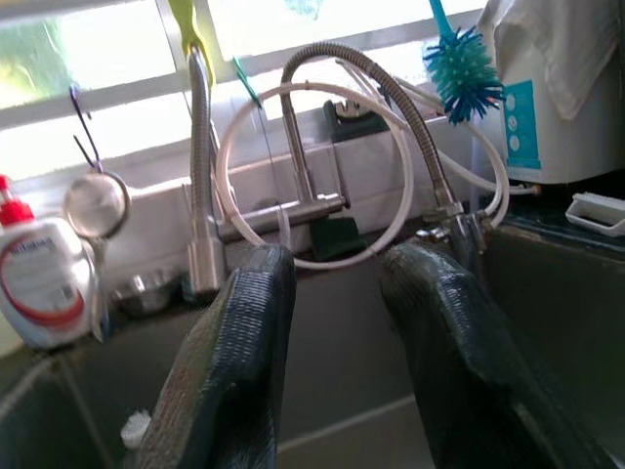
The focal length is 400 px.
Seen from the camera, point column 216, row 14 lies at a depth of 46.6cm.
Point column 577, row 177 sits 42.8cm from the camera.
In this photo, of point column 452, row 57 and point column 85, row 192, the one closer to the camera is point column 452, row 57.
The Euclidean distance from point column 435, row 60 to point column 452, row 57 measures 1.6cm.
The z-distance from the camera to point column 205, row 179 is 27.1cm.
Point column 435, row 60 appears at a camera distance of 37.8cm.
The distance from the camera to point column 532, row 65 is 41.8cm.
